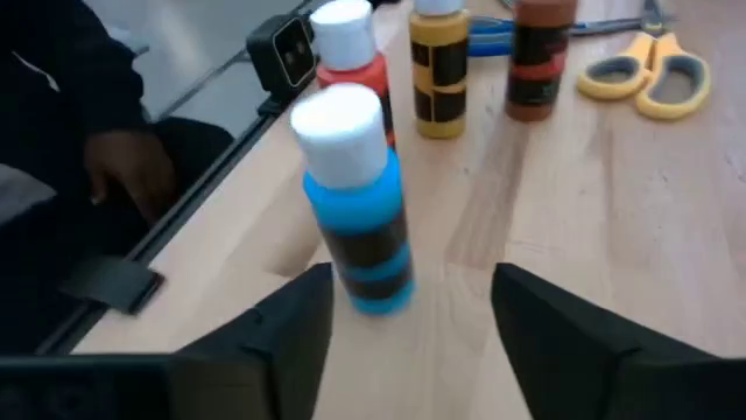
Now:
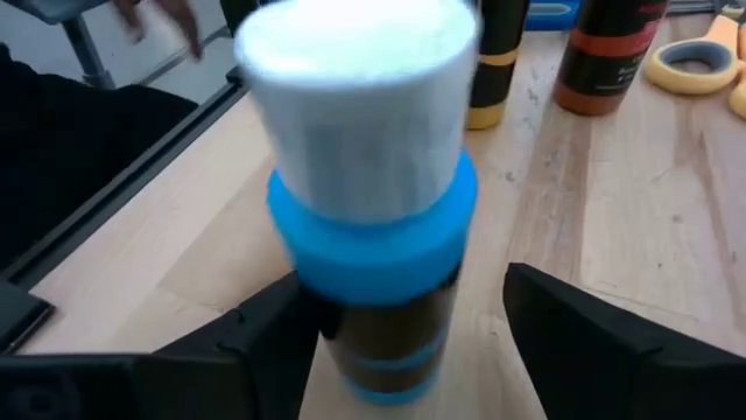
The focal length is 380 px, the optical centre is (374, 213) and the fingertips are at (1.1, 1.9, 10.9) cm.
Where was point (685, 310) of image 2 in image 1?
[576, 251]
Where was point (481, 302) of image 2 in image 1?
[440, 257]
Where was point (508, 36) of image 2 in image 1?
[456, 71]
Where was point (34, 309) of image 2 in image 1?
[150, 281]
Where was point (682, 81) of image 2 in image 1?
[600, 89]
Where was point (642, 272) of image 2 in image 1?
[551, 229]
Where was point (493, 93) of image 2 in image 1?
[452, 112]
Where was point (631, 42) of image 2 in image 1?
[546, 69]
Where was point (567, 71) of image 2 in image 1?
[509, 90]
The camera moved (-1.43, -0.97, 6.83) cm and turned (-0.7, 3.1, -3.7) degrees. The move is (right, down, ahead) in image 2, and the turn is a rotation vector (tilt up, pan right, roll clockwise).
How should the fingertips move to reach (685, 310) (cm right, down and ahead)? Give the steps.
Same point in image 1: (576, 251)
Lens distortion: small
With the camera's turn undone = (576, 251) rotated by (0.7, -3.1, 3.7) degrees = (547, 257)
Parallax in x = 547 - 685 = -138 px
Pixels from centre = 547 - 374 = 173 px
Depth = (focal length × move right - pixels from centre × move ahead) / parallax = (380 × (-1.43) - 173 × 6.83) / (-138) = (-543.4 - 1181.59) / (-138) = -1724.99 / (-138) = 12.5 cm
Right of the camera ≈ 10.4 cm
Down from the camera ≈ 3.2 cm
Offset = (right, down, depth) - fingertips = (10.4, 3.2, 12.5) - (1.1, 1.9, 10.9) = (9.3, 1.3, 1.6) cm
Between the fingers? no
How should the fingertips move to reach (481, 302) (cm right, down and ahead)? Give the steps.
Same point in image 1: (440, 257)
Lens distortion: small
With the camera's turn undone = (440, 257) rotated by (0.7, -3.1, 3.7) degrees = (416, 255)
Parallax in x = 416 - 481 = -65 px
Pixels from centre = 416 - 374 = 42 px
Depth = (focal length × move right - pixels from centre × move ahead) / parallax = (380 × (-1.43) - 42 × 6.83) / (-65) = (-543.4 - 286.86) / (-65) = -830.26 / (-65) = 12.8 cm
Right of the camera = (x - centre x) × depth / focal length = (481 - 374) × 12.8 / 380 = 3.6 cm
Down from the camera = (y - centre y) × depth / focal length = (302 - 213) × 12.8 / 380 = 3.0 cm
Offset = (right, down, depth) - fingertips = (3.6, 3.0, 12.8) - (1.1, 1.9, 10.9) = (2.5, 1.1, 1.9) cm
Between the fingers? maybe
